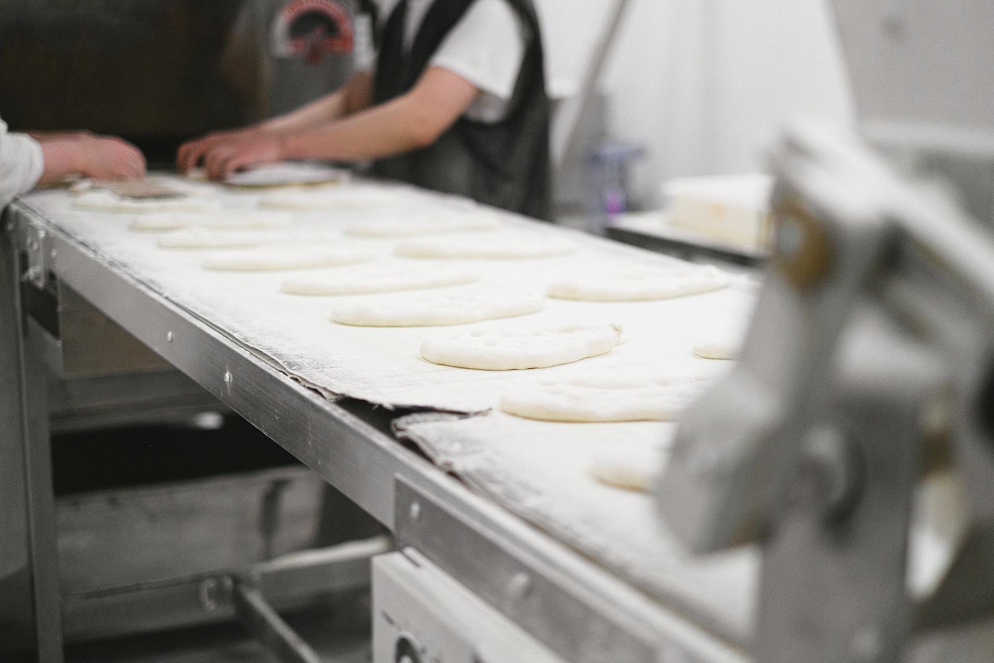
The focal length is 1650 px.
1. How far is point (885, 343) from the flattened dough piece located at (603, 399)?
0.45 meters.
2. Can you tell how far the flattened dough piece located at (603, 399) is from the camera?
1.74 meters.
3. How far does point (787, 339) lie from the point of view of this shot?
1.34 meters.
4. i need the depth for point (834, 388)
1.35 meters.
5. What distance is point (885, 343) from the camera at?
1.34 meters.
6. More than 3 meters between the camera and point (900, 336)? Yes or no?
No.
